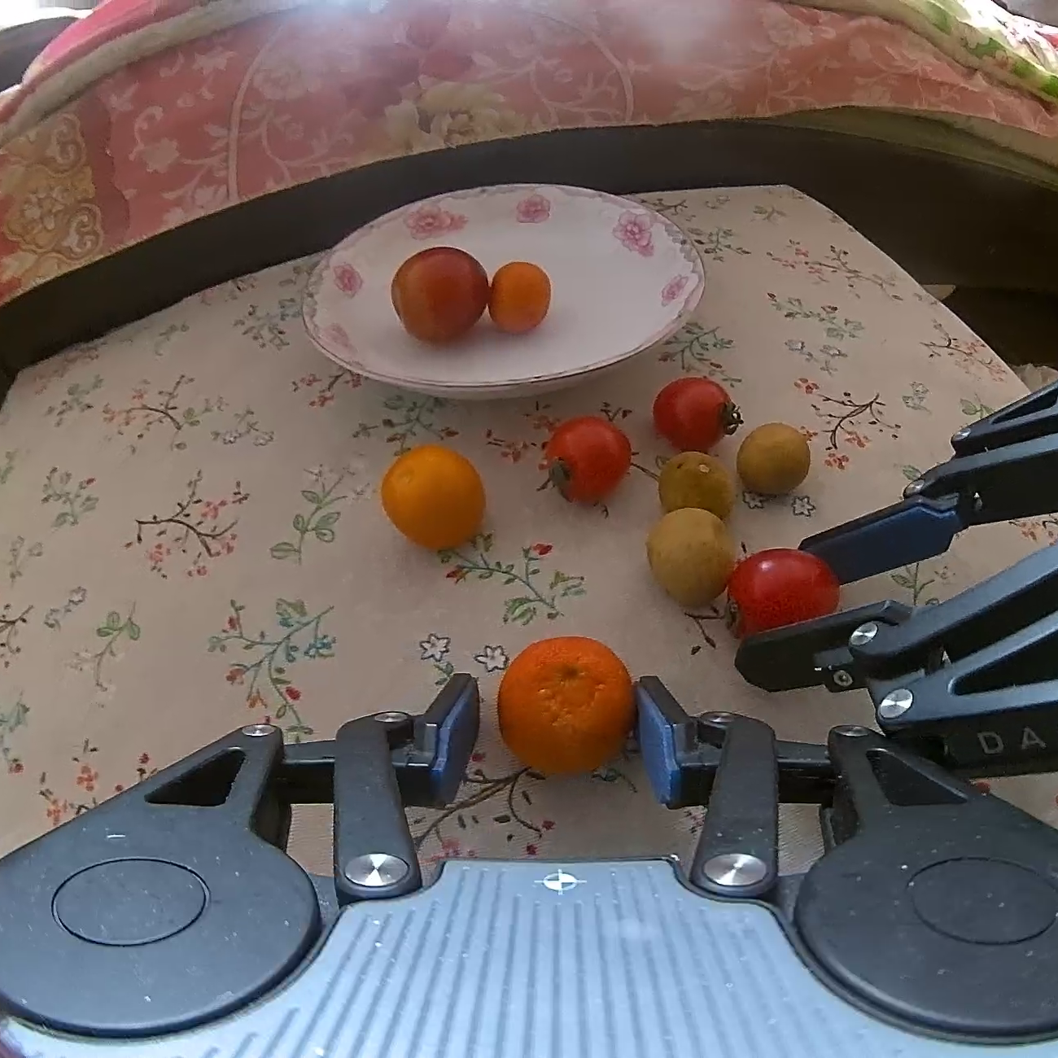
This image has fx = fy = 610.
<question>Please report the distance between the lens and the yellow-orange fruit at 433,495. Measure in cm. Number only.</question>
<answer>18.3</answer>
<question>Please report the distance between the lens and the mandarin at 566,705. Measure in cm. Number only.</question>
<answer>13.5</answer>
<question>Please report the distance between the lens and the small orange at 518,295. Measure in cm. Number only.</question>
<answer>23.9</answer>
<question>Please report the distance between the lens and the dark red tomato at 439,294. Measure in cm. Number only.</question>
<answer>23.2</answer>
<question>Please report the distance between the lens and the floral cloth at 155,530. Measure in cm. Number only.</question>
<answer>20.6</answer>
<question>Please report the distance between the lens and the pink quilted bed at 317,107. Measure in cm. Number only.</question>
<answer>26.1</answer>
